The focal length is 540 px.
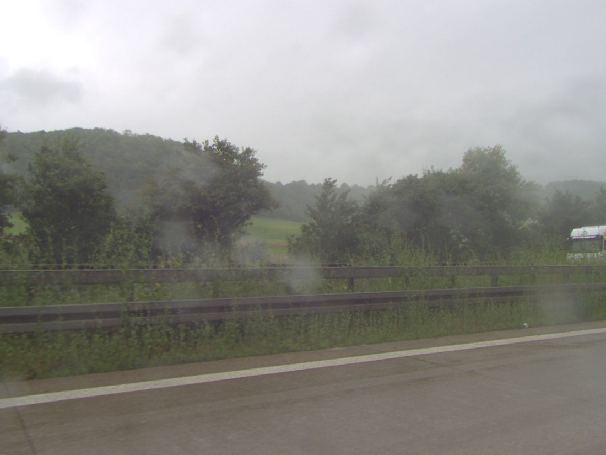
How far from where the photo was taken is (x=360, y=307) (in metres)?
9.48

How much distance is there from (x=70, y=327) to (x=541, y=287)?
31.8ft

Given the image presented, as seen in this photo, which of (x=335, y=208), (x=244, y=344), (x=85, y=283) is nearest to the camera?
(x=85, y=283)

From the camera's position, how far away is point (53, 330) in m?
6.21

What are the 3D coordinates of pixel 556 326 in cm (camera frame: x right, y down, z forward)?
(466, 177, 1058)

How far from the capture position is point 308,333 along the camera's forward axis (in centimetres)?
818

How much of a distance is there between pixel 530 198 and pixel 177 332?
53.7 meters

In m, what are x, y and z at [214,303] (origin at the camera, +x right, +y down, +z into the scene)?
(-1.29, 1.06, 7.72)

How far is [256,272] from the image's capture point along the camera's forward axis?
832 cm

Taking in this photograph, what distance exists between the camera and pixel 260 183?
3435cm

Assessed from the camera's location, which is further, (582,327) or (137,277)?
(582,327)

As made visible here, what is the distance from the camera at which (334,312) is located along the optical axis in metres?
8.95

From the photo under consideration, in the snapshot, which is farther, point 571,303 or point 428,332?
point 571,303

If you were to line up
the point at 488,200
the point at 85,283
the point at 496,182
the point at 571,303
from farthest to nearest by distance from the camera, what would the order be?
the point at 488,200
the point at 496,182
the point at 571,303
the point at 85,283

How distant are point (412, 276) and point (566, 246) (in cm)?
714

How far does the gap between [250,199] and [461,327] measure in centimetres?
2672

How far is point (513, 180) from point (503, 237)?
253 inches

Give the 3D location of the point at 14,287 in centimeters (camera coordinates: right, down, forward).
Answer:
(-350, 69, 623)

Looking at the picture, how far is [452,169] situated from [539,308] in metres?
35.9

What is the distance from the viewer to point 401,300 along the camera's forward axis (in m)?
9.70

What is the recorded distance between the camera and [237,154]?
113 feet

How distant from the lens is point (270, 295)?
8.21 m

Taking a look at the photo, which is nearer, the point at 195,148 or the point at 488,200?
the point at 195,148
